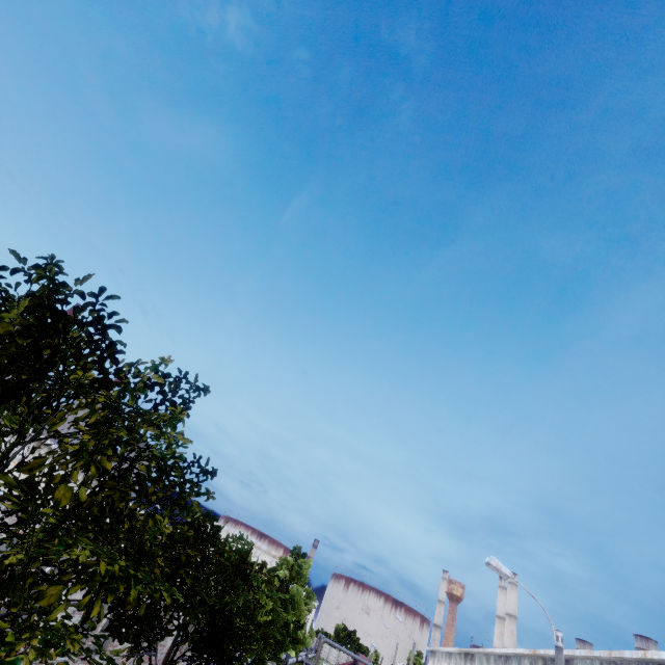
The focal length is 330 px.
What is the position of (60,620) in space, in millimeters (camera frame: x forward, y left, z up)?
(3680, 3007, -3191)

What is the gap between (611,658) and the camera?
14258 millimetres

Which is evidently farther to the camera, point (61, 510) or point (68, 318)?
point (61, 510)

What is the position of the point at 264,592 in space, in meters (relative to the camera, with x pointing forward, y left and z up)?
(11.50, 2.35, -9.00)

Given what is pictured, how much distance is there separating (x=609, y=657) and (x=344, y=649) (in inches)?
2577

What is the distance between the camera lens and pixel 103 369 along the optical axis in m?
4.06

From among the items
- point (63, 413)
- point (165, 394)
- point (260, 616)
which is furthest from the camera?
point (260, 616)

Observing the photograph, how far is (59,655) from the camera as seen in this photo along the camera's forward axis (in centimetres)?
395

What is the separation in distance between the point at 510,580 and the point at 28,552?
104309 millimetres

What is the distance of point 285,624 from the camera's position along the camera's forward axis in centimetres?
1966

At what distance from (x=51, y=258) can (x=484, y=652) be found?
128 feet

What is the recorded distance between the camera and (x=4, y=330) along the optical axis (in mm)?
4004

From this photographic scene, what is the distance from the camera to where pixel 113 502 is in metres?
4.25

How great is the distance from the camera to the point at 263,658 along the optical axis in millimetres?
19250

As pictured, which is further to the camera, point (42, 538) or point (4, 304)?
point (4, 304)

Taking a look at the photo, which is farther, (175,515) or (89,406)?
(175,515)

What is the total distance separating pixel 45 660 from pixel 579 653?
22621 millimetres

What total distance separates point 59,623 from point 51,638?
0.13 metres

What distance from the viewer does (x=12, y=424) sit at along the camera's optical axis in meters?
3.33

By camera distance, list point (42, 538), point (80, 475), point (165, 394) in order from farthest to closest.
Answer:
point (80, 475), point (165, 394), point (42, 538)

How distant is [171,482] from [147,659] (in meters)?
23.9

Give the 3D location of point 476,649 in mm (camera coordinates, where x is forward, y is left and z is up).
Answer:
(28875, -12497, -27567)

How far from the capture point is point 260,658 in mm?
18312
